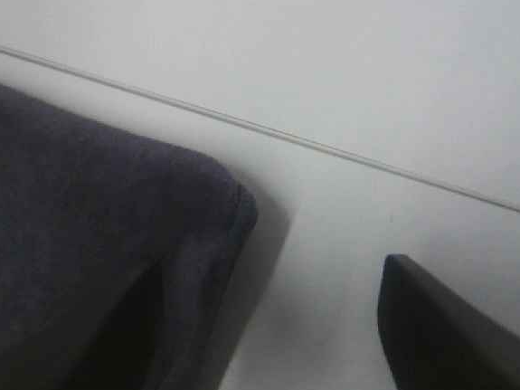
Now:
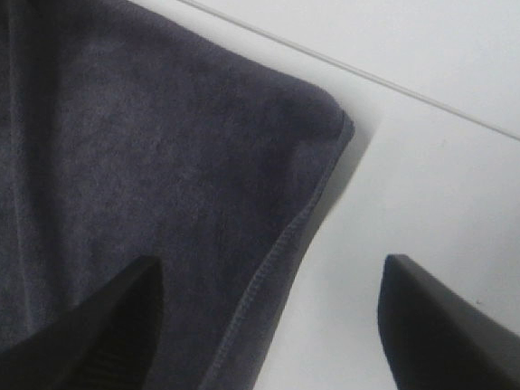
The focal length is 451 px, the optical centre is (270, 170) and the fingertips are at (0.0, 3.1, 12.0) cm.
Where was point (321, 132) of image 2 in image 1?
[212, 221]
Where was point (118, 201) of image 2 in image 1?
out of view
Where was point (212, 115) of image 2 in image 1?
[60, 211]
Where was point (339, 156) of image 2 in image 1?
[237, 255]
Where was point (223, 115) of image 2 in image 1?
[75, 209]
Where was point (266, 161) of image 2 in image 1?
[140, 272]
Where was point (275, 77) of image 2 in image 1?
[144, 148]
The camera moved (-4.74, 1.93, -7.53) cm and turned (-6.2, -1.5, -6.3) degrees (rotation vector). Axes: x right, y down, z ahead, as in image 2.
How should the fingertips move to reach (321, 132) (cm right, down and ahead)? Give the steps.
In image 1: (212, 221)
Lens distortion: small
Corrected for the turn = (212, 221) rotated by (6.2, 1.5, 6.3) degrees = (222, 166)
Parallax in x = 222 - 321 = -99 px
Pixels from centre = 222 - 270 = -48 px
Depth = (focal length · move right - pixels from centre · move ahead) / parallax = (451 · (-4.74) - (-48) · (-7.53)) / (-99) = (-2137.74 - 361.44) / (-99) = -2499.18 / (-99) = 25.2 cm
Right of the camera = (x - centre x) · depth / focal length = (321 - 270) · 25.2 / 451 = 2.8 cm
Down from the camera = (y - centre y) · depth / focal length = (132 - 170) · 25.2 / 451 = -2.1 cm
Offset = (right, down, depth) - fingertips = (2.8, -2.1, 25.2) - (0.0, 3.1, 12.0) = (2.8, -5.2, 13.2) cm
Between the fingers? no
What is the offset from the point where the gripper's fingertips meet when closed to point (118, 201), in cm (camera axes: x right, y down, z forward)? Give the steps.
In image 1: out of view, so can't triangulate
Estimated depth ≈ 26.6 cm
Right of the camera = (x - centre x) · depth / focal length = (118 - 270) · 26.6 / 451 = -9.0 cm
Down from the camera = (y - centre y) · depth / focal length = (201 - 170) · 26.6 / 451 = 1.8 cm
Offset = (right, down, depth) - fingertips = (-9.0, 1.8, 26.6) - (0.0, 3.1, 12.0) = (-9.0, -1.3, 14.6) cm
Between the fingers? no
